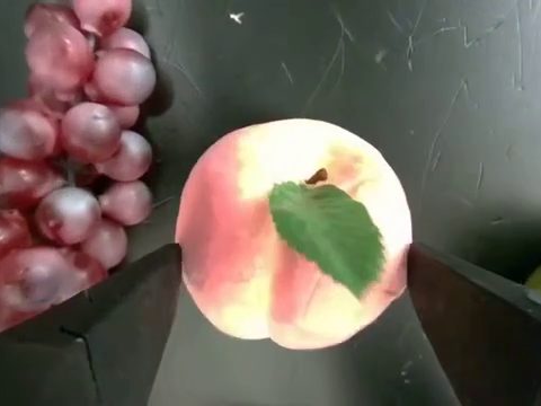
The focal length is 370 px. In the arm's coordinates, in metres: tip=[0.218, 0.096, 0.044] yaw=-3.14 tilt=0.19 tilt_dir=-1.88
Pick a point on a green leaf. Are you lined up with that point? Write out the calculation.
Green leaf: pixel (326, 226)
Where the gripper would land: (301, 263)
Offset right in the image ≈ -0.001 m
Offset up in the image ≈ 0.020 m
Image right, in the arm's axes = (cos(yaw), sin(yaw)) = (cos(-3.14), sin(-3.14)) = (-1.000, -0.002)
Image up, in the arm's axes = (-sin(yaw), cos(yaw)) = (0.002, -1.000)
Move = offset right · image right + offset up · image up = -0.001 · (-1.000, -0.002) + 0.020 · (0.002, -1.000) = (0.001, -0.020) m
New position = tip + move = (0.218, 0.096) + (0.001, -0.020) = (0.219, 0.076) m
Length of the move = √(0.001² + (-0.020)²) = 0.02002 m
Lined up (within 0.02 m)? 0.02002 ≥ 0.02, so no
